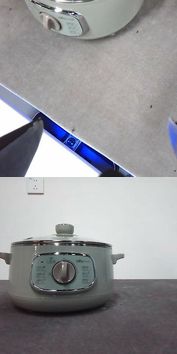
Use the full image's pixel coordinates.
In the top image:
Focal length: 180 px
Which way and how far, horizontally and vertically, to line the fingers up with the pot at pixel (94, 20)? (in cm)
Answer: left 2.6 centimeters, up 6.7 centimeters
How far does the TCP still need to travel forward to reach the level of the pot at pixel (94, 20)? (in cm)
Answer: about 23.4 centimeters
